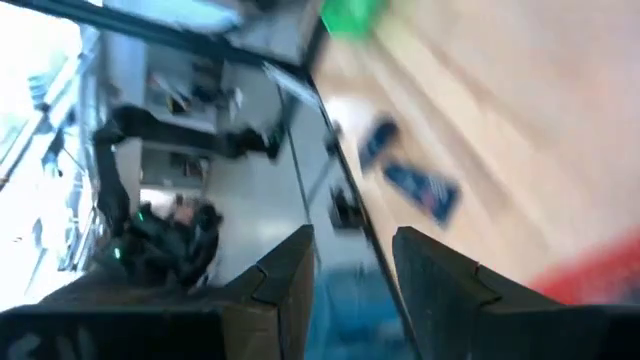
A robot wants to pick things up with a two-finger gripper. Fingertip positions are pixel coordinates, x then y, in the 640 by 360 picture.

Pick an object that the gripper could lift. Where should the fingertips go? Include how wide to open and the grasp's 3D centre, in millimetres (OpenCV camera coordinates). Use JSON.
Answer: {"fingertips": [[410, 203], [433, 164]], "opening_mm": 57, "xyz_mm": [118, 3, 379]}

